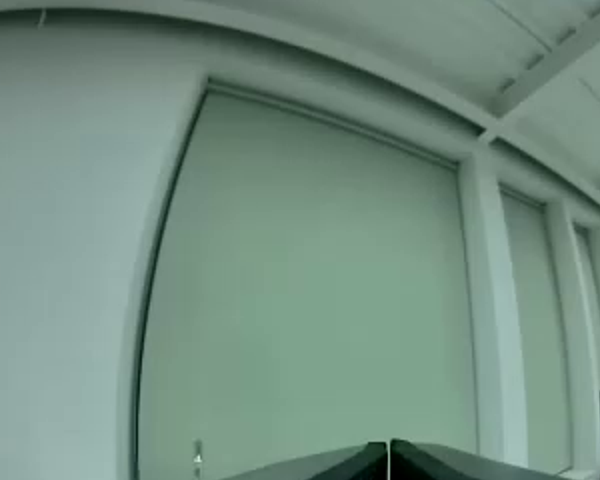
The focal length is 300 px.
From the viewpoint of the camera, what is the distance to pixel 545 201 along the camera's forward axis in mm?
1982

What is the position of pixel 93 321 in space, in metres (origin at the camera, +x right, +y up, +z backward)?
(-0.654, -0.225, -0.870)

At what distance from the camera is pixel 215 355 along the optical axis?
1.060 m

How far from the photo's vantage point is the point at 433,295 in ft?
4.574

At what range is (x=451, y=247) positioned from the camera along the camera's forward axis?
1.551 m

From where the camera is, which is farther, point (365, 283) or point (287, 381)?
point (365, 283)

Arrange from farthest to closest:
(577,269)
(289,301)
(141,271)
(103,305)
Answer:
(577,269) → (289,301) → (141,271) → (103,305)

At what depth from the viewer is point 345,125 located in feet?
5.394

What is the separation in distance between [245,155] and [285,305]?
0.714 m

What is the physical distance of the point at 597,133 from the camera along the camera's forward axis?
5.181 feet

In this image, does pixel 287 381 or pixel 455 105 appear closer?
pixel 287 381

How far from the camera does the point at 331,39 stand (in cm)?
137.0

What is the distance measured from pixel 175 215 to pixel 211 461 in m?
0.935

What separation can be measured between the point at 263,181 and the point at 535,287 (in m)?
1.863

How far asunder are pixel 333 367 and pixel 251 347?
1.101 feet

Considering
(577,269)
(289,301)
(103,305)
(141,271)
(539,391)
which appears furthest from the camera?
(577,269)

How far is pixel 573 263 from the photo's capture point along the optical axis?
1671 mm

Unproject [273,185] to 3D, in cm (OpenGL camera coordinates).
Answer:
(-12.4, 24.9, -140.0)

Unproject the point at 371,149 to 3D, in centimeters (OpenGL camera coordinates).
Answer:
(38.1, 52.0, -165.9)

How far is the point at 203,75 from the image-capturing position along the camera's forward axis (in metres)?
1.404

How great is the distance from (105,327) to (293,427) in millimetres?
732

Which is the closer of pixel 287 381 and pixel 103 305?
pixel 103 305

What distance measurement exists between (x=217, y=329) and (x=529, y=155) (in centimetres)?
241.2
